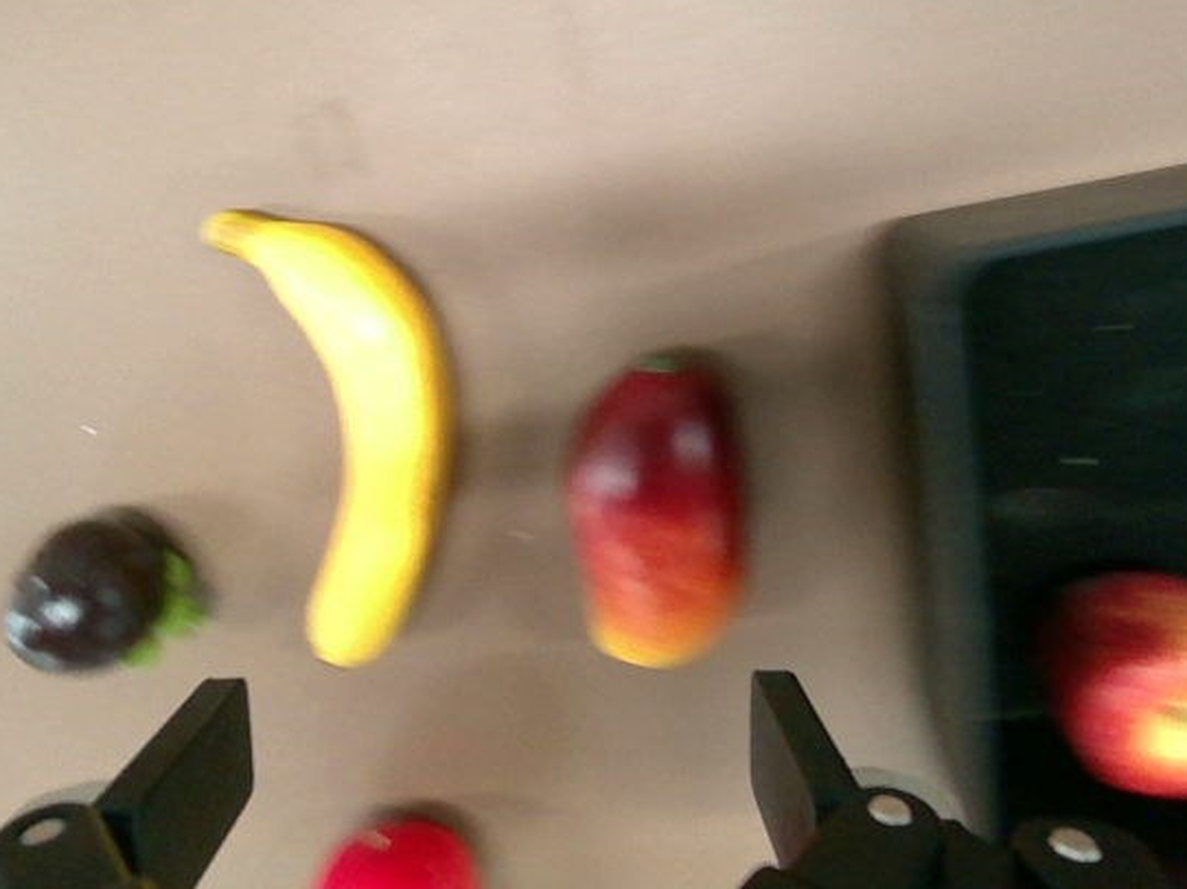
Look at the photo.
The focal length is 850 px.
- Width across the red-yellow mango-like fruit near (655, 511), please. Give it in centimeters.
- That'd be about 6.2 centimeters.
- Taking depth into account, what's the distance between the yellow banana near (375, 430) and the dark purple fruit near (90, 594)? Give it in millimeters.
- Estimated: 133 millimeters.
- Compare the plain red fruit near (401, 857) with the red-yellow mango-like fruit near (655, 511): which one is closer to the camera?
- Going with the red-yellow mango-like fruit.
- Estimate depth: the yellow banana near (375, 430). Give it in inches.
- About 12.1 inches.
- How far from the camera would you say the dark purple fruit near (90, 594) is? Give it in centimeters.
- The camera is 32.6 centimeters from the dark purple fruit near (90, 594).
